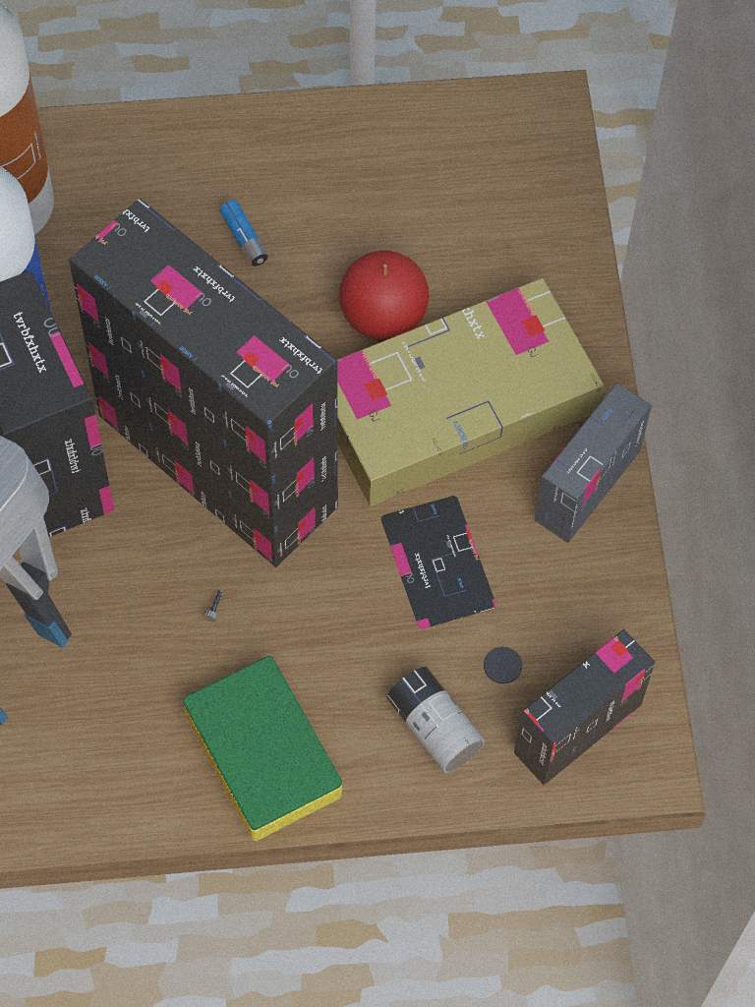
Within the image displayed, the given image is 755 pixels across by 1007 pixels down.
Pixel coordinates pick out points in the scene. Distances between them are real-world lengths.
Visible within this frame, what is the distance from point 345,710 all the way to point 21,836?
22.0 centimetres

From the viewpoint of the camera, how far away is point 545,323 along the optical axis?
1.614 meters

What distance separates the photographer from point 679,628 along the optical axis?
6.237 ft

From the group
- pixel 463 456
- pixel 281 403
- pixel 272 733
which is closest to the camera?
pixel 281 403

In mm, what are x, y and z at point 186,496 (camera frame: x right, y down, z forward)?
(-128, -5, 1599)

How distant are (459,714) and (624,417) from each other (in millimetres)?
224

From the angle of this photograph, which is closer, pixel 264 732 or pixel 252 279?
pixel 264 732

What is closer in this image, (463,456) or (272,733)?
(272,733)

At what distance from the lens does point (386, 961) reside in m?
2.307

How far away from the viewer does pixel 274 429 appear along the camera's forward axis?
55.36 inches

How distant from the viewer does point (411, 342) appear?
1.606 meters

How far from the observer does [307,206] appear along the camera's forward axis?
66.91 inches

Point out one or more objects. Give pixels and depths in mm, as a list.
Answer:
- battery (244, 233): 1672 mm
- sponge (262, 747): 1492 mm

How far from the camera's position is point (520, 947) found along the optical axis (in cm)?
231.4

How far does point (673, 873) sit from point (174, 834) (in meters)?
0.657

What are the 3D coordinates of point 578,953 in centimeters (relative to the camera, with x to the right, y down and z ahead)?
(19.5, 43.7, 231.3)

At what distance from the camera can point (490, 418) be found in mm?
1582

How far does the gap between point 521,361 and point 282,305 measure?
180mm
